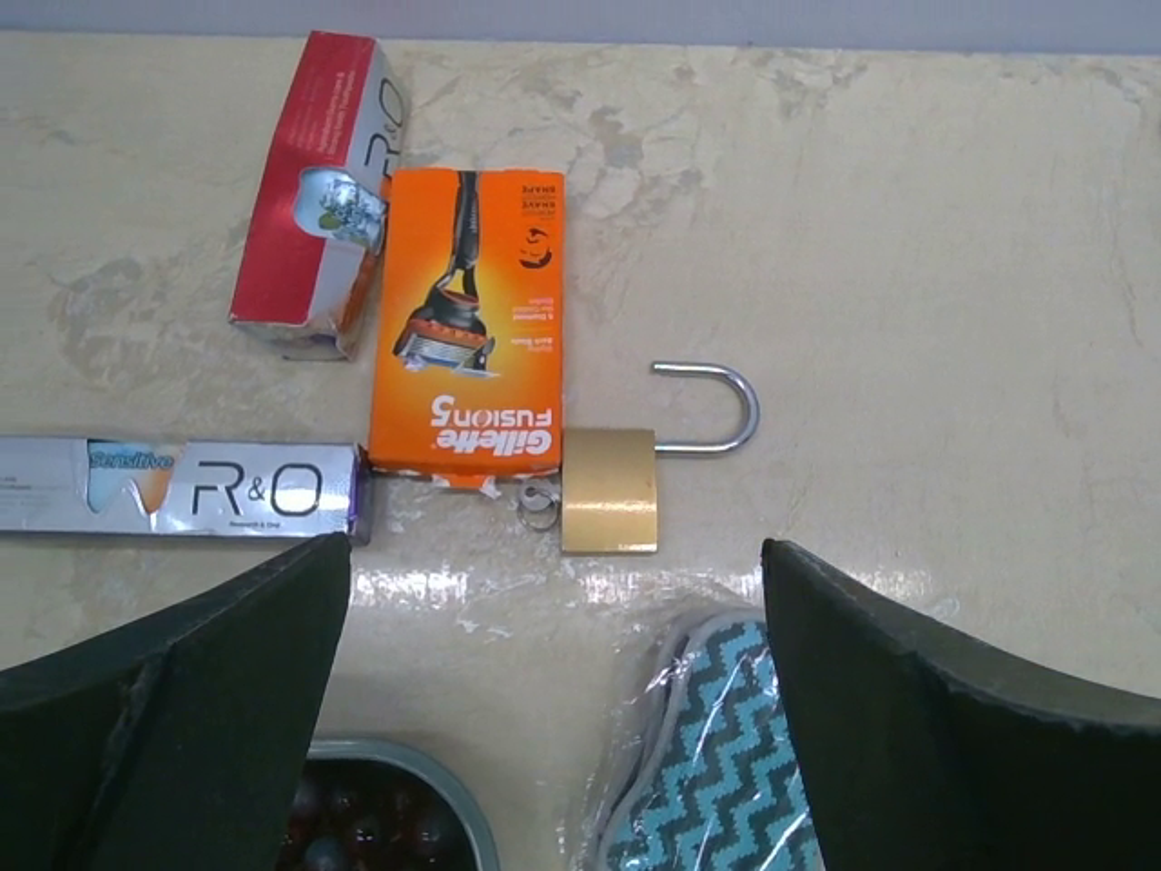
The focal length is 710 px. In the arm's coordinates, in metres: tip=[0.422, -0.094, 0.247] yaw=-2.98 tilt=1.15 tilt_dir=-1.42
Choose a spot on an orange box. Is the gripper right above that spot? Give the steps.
Orange box: at (468, 367)
Where the gripper would land: (559, 624)
Offset right in the picture: about -0.048 m
Offset up in the picture: about 0.132 m
Picture right, in the arm's axes = (cos(yaw), sin(yaw)) = (cos(-2.98), sin(-2.98)) = (-0.987, -0.161)
Picture up, in the arm's axes = (-sin(yaw), cos(yaw)) = (0.161, -0.987)
Move = offset right * picture right + offset up * picture up = -0.048 * (-0.987, -0.161) + 0.132 * (0.161, -0.987) = (0.069, -0.123) m
Goal = tip + move = (0.422, -0.094) + (0.069, -0.123) = (0.491, -0.217) m
Distance to move = sqrt(0.069^2 + (-0.123)^2) = 0.141 m
Lined up (within 0.02 m)? 0.141 >= 0.02, so no
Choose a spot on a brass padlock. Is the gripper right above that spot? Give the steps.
Brass padlock: at (606, 499)
Where the gripper would land: (559, 624)
Offset right in the picture: about 0.024 m
Offset up in the picture: about 0.062 m
Picture right, in the arm's axes = (cos(yaw), sin(yaw)) = (cos(-2.98), sin(-2.98)) = (-0.987, -0.161)
Picture up, in the arm's axes = (-sin(yaw), cos(yaw)) = (0.161, -0.987)
Move = offset right * picture right + offset up * picture up = 0.024 * (-0.987, -0.161) + 0.062 * (0.161, -0.987) = (-0.014, -0.065) m
Goal = tip + move = (0.422, -0.094) + (-0.014, -0.065) = (0.408, -0.159) m
Distance to move = sqrt((-0.014)^2 + (-0.065)^2) = 0.066 m
Lined up (within 0.02 m)? 0.066 >= 0.02, so no
